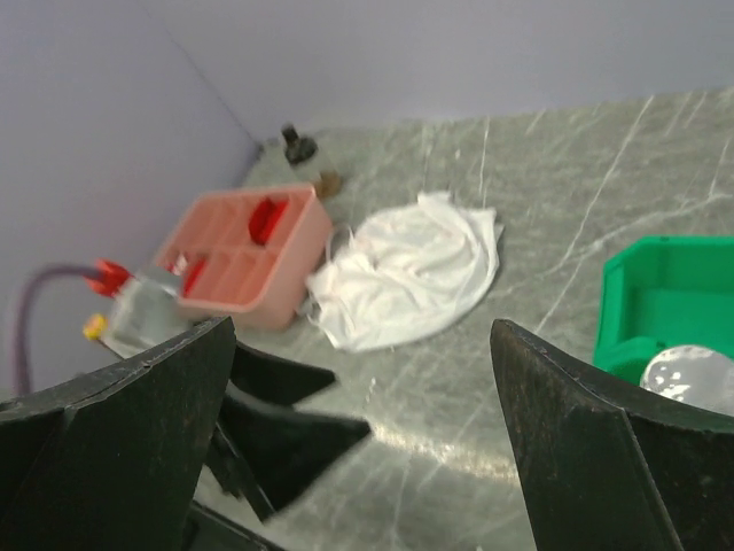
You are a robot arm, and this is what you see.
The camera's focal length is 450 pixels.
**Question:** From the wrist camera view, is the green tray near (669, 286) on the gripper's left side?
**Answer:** no

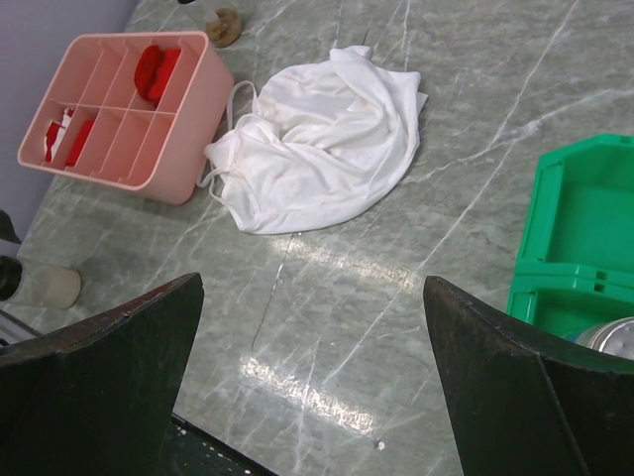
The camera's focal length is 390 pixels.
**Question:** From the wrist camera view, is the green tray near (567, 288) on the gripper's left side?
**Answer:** no

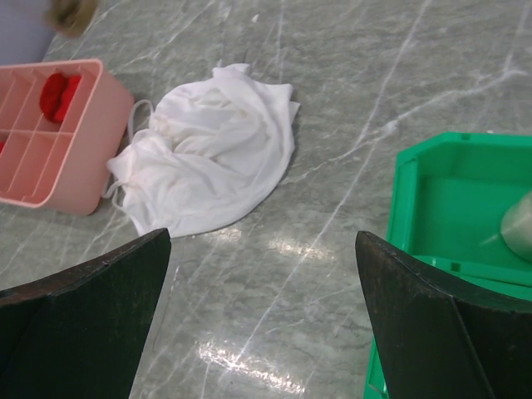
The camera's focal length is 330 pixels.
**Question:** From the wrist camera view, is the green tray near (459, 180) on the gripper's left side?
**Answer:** no

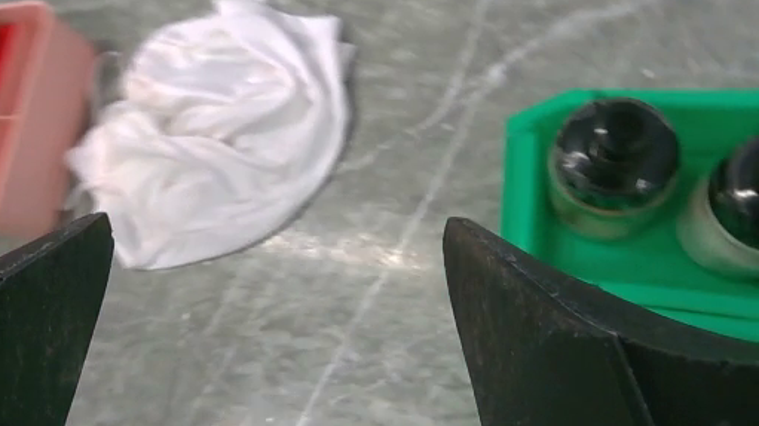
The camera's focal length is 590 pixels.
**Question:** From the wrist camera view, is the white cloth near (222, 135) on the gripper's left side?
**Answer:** yes

